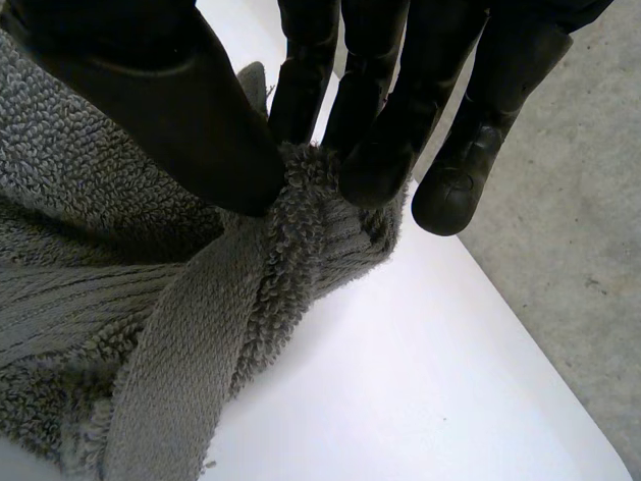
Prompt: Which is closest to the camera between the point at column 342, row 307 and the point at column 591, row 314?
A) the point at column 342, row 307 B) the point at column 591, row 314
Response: A

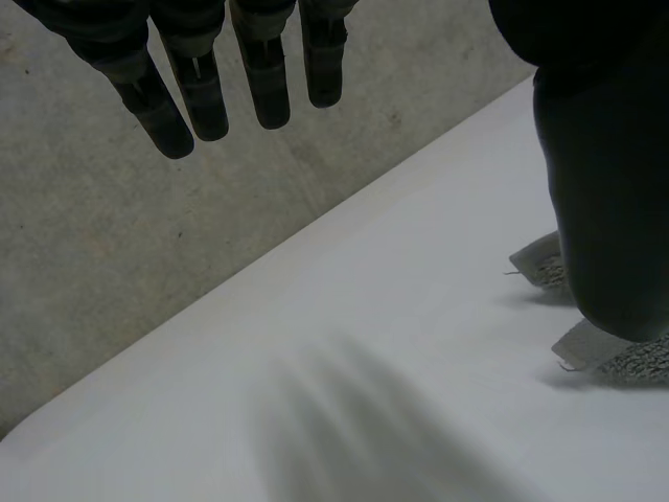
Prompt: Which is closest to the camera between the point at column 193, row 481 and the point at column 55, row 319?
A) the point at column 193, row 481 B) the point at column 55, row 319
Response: A

